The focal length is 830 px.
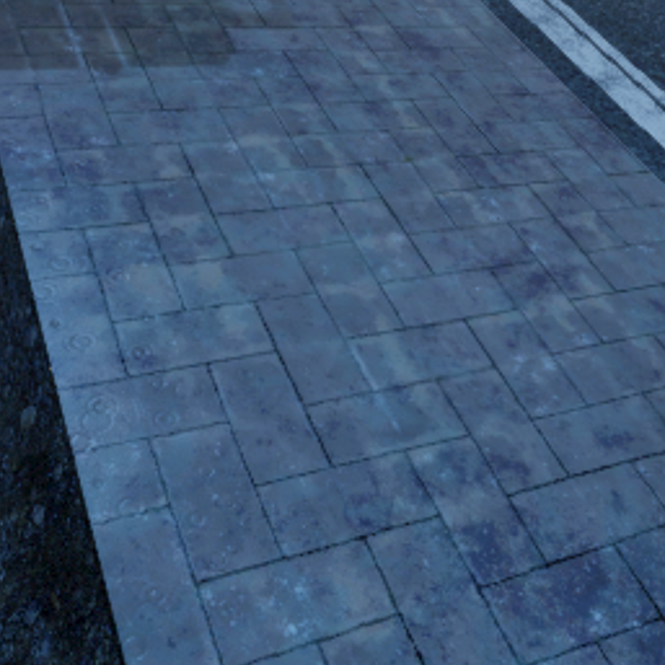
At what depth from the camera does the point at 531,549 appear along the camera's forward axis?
406cm

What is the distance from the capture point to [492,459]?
4.43 meters

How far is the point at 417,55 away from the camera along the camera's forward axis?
7637mm

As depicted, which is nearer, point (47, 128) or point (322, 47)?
point (47, 128)

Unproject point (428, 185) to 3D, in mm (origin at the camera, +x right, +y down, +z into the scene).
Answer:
(724, -1087, 6182)

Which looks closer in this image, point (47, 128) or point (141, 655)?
point (141, 655)

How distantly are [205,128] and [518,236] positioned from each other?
242cm

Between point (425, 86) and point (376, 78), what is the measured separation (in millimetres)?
437

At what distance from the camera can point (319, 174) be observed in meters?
6.03

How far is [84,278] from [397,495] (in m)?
2.22

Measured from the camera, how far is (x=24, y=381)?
183 inches

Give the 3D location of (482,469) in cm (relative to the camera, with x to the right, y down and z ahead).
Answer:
(81, 74, 437)

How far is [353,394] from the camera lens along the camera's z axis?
4.59 meters

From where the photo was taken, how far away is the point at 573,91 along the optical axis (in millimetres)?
7701

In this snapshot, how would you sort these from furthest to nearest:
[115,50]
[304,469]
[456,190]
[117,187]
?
[115,50] → [456,190] → [117,187] → [304,469]

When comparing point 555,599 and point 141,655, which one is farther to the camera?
point 555,599

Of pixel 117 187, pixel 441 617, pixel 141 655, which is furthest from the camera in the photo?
pixel 117 187

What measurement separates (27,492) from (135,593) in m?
1.08

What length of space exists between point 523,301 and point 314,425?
6.06ft

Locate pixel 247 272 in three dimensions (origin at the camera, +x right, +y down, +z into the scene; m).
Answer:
(-0.52, -0.36, 5.15)

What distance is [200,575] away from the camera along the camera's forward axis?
3.68 metres

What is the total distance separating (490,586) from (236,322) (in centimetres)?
205

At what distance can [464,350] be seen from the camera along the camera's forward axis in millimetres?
4992
